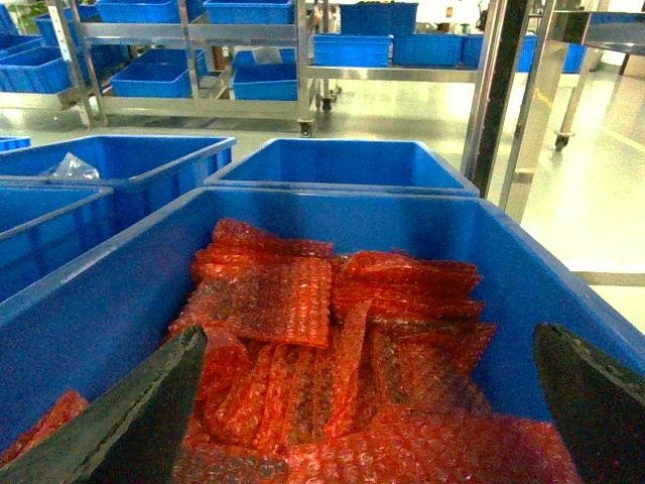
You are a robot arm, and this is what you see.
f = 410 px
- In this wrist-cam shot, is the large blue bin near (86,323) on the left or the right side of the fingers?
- I'd say left.
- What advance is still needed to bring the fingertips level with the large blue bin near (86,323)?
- 13.2 cm in the pointing direction.
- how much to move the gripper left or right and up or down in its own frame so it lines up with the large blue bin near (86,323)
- You'd move 17.5 cm to the left and 10.7 cm down.
